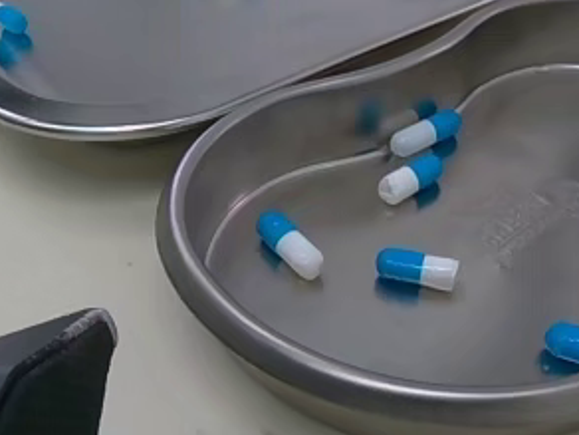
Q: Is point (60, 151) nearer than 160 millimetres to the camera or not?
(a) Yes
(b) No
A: b
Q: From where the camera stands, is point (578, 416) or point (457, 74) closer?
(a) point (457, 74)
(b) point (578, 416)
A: b
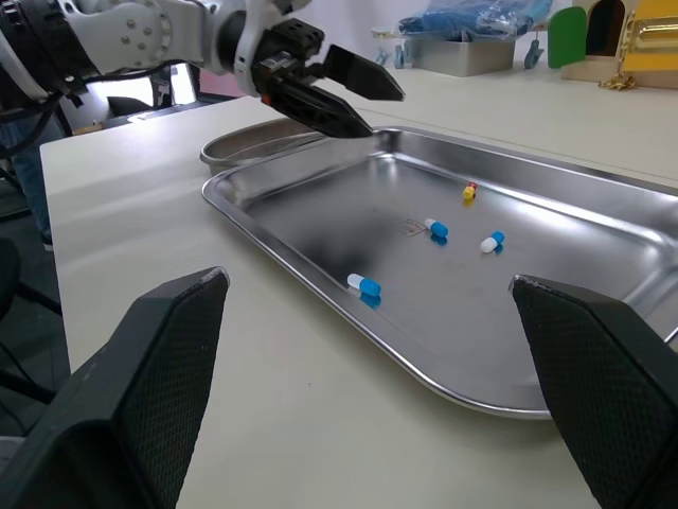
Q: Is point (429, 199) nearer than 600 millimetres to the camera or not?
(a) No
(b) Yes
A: b
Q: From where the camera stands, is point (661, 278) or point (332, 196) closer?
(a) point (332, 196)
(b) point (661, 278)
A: b
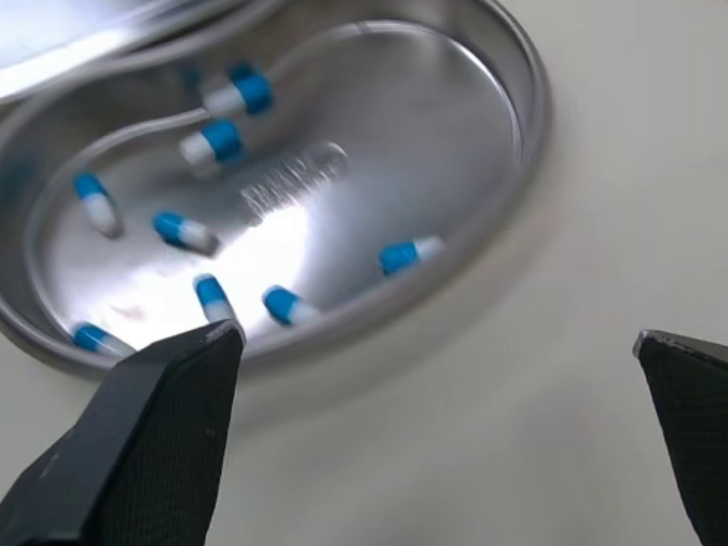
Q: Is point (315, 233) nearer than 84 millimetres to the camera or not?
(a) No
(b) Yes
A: a
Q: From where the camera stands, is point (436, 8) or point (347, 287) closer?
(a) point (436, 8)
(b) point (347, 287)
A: b
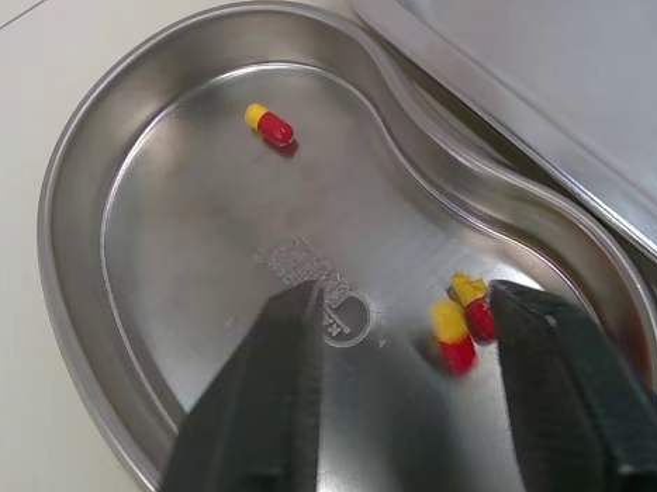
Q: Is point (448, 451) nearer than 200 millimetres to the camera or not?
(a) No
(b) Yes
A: b
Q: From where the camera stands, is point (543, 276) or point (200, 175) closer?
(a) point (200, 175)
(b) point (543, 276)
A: b
